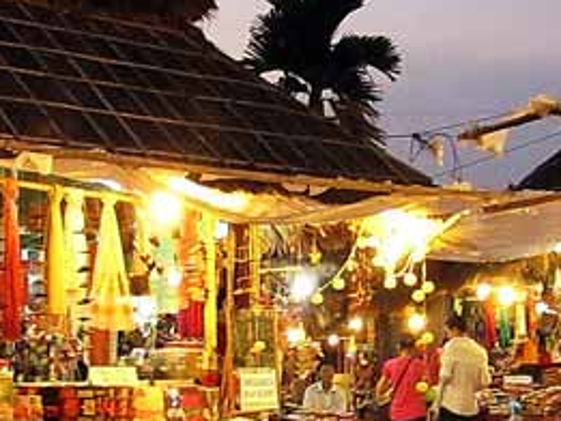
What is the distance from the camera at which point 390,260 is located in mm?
12400

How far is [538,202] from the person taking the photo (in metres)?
10.6

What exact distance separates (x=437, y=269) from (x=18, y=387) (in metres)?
9.95

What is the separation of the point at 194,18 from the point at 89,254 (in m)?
2.98

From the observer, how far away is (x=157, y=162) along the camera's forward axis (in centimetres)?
1009

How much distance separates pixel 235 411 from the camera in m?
11.3

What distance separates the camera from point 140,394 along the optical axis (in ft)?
31.1

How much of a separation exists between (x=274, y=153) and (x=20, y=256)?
7.56ft

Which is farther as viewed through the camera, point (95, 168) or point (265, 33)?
point (265, 33)

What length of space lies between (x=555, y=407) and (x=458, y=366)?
1.07m

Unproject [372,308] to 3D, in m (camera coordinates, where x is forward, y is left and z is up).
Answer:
(21.63, -1.43, -1.51)

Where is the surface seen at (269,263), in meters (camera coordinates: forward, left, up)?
(16.75, 0.13, -0.63)

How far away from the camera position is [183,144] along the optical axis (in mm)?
10678

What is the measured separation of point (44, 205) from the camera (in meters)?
11.2

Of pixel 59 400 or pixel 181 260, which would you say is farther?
pixel 181 260

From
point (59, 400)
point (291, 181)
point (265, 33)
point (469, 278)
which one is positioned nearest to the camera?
point (59, 400)

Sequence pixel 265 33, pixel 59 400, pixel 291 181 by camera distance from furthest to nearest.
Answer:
pixel 265 33 > pixel 291 181 > pixel 59 400

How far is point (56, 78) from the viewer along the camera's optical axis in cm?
1060

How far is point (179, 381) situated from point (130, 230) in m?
1.27

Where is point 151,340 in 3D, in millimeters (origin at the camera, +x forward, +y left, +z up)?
(13727, 1263, -1276)

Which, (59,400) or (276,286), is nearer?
(59,400)

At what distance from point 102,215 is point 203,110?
1.33 m

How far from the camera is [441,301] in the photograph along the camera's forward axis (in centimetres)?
2127
